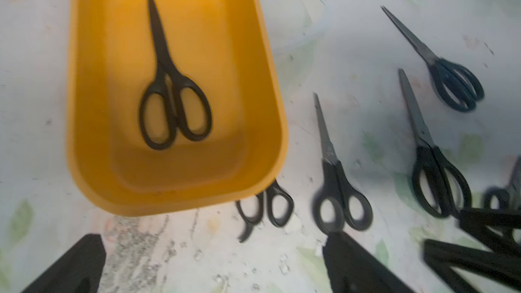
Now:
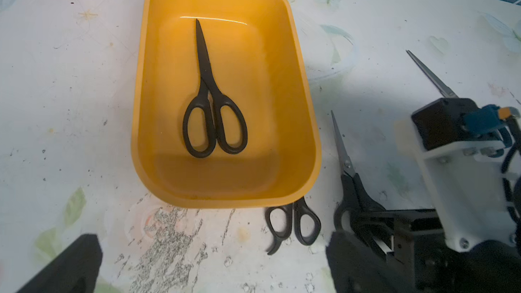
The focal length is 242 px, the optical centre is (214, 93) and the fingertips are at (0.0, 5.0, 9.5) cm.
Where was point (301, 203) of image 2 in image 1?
[273, 184]
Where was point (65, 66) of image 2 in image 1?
out of view
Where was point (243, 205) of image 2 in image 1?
[209, 202]
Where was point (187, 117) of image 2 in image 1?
[143, 106]
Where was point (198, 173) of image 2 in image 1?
[160, 166]
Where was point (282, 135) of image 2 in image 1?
[249, 113]
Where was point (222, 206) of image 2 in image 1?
[185, 207]
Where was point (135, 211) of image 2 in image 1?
[92, 217]
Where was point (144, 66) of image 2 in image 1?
[80, 54]
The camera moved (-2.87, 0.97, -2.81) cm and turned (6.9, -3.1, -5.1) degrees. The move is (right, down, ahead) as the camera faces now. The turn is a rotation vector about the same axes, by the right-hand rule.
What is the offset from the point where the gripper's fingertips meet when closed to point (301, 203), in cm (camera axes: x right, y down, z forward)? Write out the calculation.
Same point in image 1: (273, 184)
Lens distortion: small, but non-square pixels can throw off triangulation
Depth ~ 25.2 cm
Right of the camera ~ 9.1 cm
Down from the camera ~ 10.6 cm
Offset = (right, down, depth) - fingertips = (9.1, 10.6, 25.2) - (0.0, 5.0, 9.5) = (9.1, 5.6, 15.7) cm
If I closed now, would that point be between the fingertips? no
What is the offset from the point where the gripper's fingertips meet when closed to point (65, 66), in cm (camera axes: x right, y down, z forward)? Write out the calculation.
Same point in image 1: out of view, so can't triangulate
Depth ~ 27.4 cm
Right of the camera ~ -16.9 cm
Down from the camera ~ -2.9 cm
Offset = (right, down, depth) - fingertips = (-16.9, -2.9, 27.4) - (0.0, 5.0, 9.5) = (-16.9, -7.9, 17.9) cm
If I closed now, would that point be between the fingertips? no
